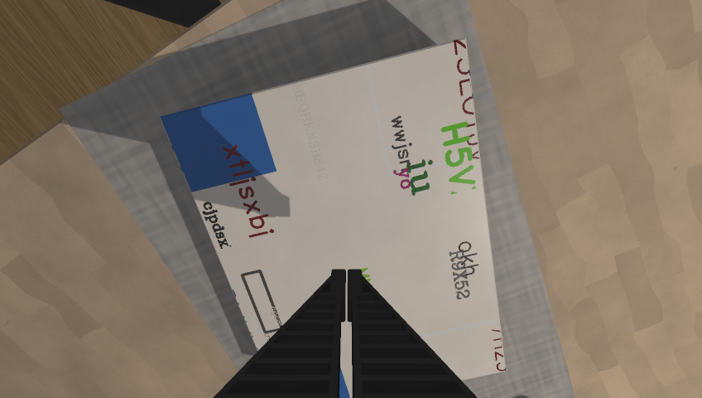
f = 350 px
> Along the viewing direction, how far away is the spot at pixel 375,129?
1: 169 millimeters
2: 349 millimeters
1
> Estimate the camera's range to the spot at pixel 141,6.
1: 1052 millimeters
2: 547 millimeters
2
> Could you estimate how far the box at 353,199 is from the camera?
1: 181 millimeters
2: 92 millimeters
1
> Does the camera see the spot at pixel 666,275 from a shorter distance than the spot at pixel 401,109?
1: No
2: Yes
1
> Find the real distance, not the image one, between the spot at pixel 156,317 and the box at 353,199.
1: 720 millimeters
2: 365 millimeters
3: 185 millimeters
3
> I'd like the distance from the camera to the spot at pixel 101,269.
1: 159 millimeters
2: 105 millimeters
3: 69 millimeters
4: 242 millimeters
4
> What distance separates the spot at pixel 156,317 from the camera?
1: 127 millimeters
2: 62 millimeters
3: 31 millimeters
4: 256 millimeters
4
